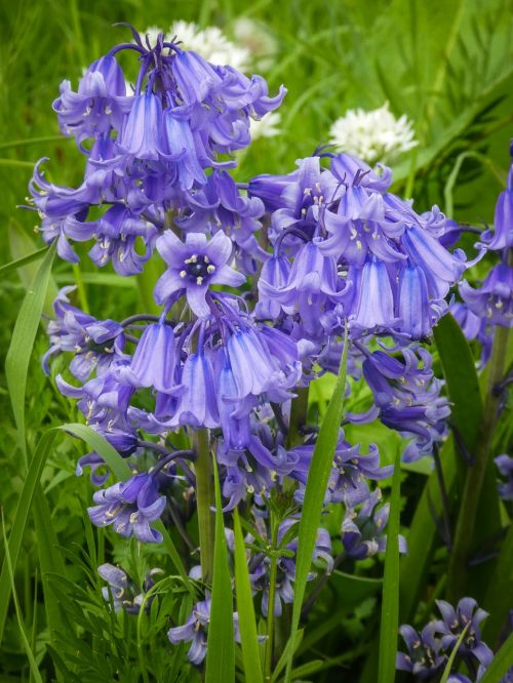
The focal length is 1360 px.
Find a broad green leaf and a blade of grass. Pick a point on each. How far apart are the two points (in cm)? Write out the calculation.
Broad green leaf: pixel (316, 495), depth ≈ 41.2 cm
Blade of grass: pixel (220, 604), depth ≈ 41.1 cm
Offset across the image ≈ 4.4 cm
Depth offset = 41.2 - 41.1 = 0.1 cm
Total distance = √(offset across the image² + depth offset²) = √(4.4² + 0.1²) = 4.4 cm
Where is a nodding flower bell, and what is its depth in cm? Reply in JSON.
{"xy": [195, 268], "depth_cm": 41.2}
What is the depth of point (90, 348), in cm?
46.2
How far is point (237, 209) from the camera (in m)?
0.437
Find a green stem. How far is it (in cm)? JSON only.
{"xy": [272, 600], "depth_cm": 45.2}
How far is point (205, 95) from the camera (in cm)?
41.8
